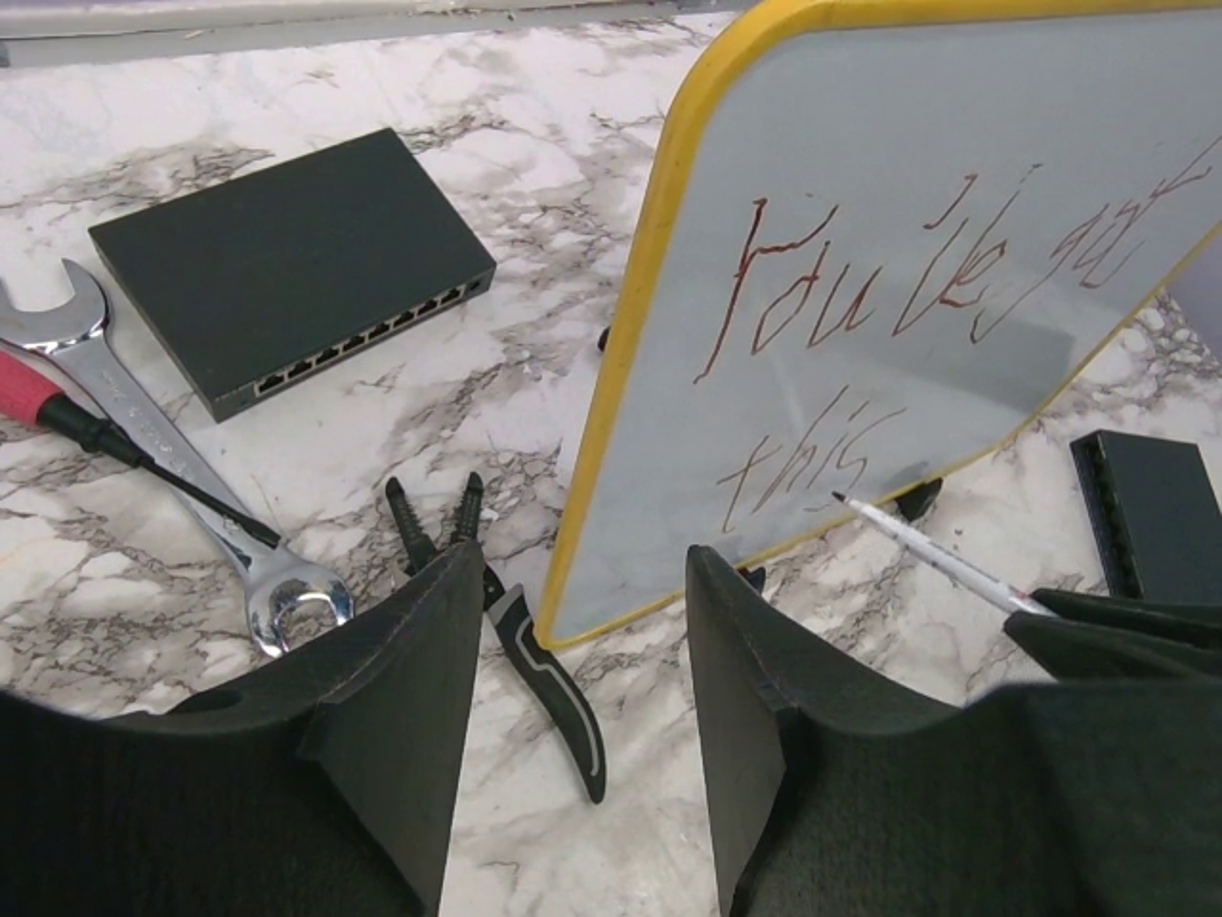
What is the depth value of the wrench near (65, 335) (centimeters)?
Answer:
It's roughly 32.9cm from the lens.
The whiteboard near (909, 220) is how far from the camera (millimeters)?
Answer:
About 207mm from the camera.
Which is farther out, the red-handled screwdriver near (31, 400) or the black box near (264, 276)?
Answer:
The black box is further.
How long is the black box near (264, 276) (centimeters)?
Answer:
Estimated 15.7cm.
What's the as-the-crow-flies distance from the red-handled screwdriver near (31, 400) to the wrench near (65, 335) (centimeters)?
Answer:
Straight line: 3.9cm.
